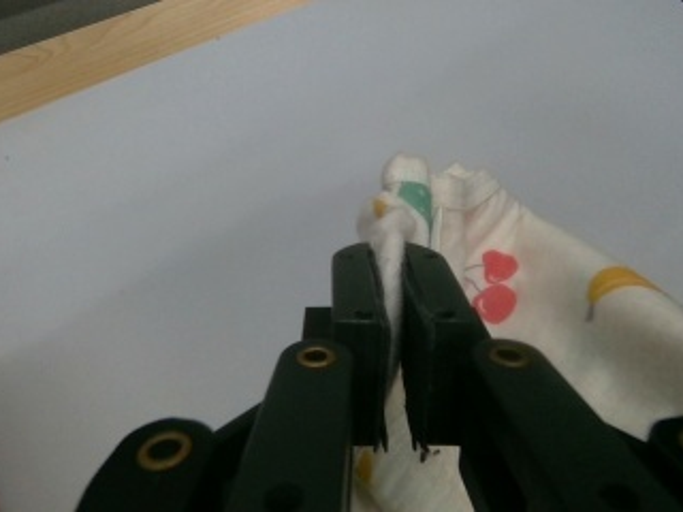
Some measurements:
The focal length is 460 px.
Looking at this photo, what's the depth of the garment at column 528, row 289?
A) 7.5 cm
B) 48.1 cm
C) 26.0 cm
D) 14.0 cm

D

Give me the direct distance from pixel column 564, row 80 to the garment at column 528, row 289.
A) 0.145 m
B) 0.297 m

B

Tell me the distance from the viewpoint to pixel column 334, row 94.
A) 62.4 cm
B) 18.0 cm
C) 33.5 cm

C

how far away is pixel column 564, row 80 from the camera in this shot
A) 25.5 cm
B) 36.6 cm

B

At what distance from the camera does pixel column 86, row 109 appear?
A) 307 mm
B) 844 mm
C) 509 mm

A

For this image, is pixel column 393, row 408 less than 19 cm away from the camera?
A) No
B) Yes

B

